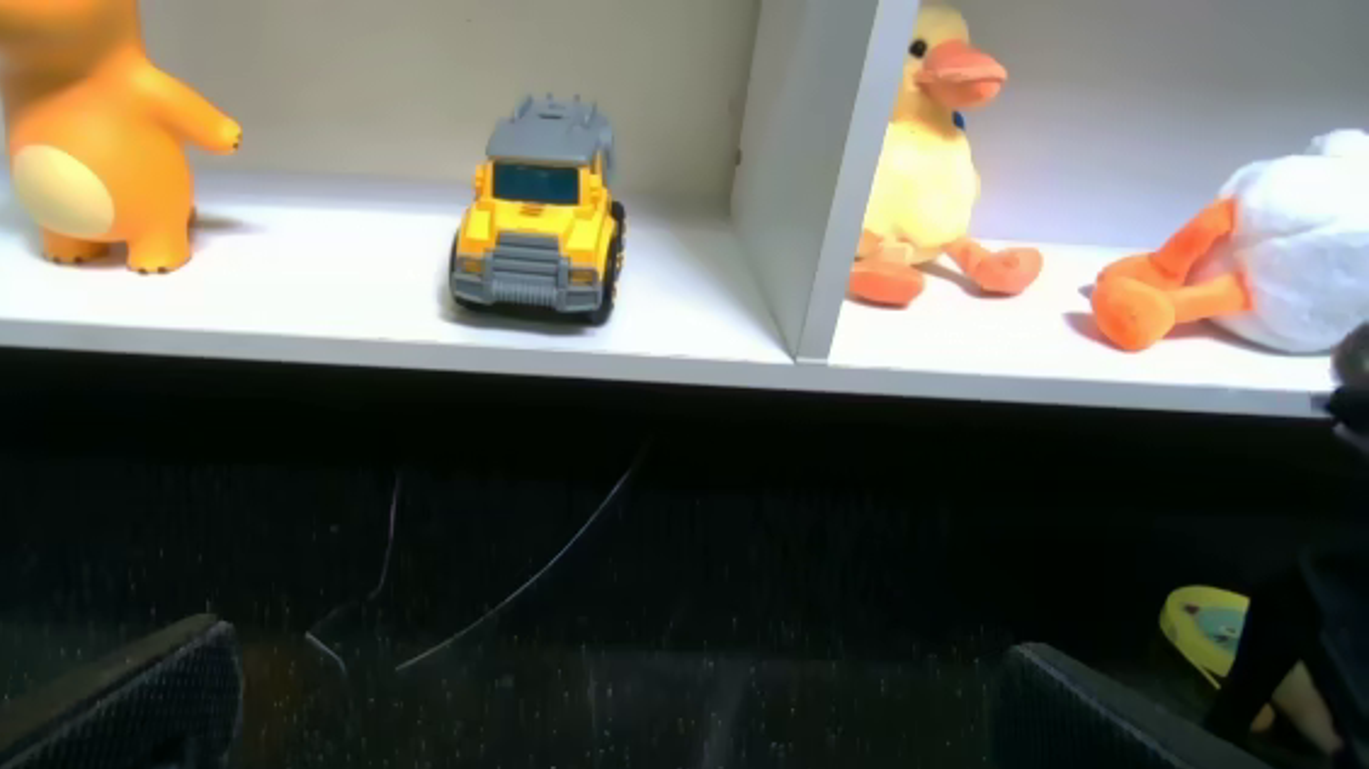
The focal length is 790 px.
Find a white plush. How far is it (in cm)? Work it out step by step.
Position in the image: (1297, 246)
Edge pixels: (1281, 158), (1281, 350)
Size in pixels = 350 - 158 = 192 px
Actual size ≈ 7.8 cm
Distance = focal length · actual size / size in pixels = 790 · 7.8 / 192 = 32.1 cm
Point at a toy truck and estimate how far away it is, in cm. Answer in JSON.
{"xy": [540, 238], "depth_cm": 28.0}
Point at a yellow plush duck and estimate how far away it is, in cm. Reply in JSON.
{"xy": [923, 183], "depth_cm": 33.9}
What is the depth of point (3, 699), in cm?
25.8
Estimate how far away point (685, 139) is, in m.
0.452
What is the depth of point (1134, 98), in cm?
39.5
